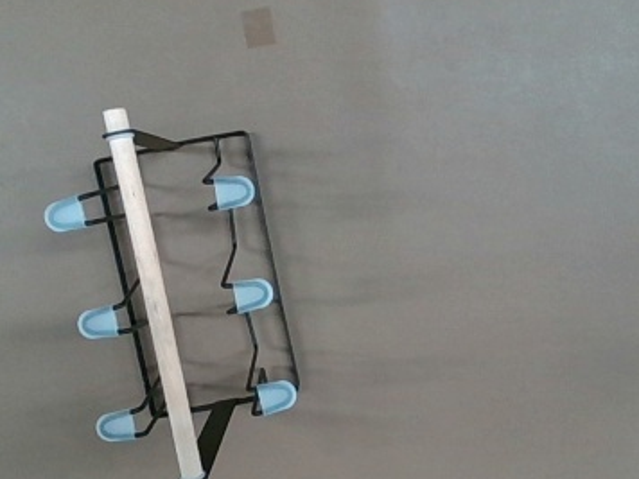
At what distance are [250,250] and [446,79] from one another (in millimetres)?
217

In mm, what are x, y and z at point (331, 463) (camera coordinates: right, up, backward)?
(10, -200, -611)

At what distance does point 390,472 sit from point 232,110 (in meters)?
0.345

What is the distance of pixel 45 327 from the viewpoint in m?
0.596

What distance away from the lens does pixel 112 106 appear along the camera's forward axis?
0.582 meters

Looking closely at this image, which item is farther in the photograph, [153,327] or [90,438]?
[90,438]

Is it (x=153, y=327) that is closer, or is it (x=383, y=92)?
(x=153, y=327)

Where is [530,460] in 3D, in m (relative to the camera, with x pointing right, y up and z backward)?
(0.188, -0.198, -0.615)

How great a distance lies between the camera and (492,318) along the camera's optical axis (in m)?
0.604

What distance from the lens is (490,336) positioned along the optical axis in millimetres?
605

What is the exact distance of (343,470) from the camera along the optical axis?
61.2 centimetres

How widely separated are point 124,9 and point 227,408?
1.123 feet

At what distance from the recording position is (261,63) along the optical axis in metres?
0.581

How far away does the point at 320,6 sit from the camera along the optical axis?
0.578 meters

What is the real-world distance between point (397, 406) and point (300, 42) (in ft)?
1.056

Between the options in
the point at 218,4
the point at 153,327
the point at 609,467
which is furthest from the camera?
the point at 609,467

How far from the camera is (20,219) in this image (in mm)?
588

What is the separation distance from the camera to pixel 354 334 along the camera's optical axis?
23.72 inches

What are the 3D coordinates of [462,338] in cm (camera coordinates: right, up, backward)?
(12.4, -8.6, -60.4)

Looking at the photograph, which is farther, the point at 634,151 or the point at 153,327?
the point at 634,151

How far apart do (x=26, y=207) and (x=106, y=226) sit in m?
0.070

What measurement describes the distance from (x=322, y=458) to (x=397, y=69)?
34.2cm

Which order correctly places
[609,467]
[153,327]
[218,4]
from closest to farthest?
[153,327], [218,4], [609,467]
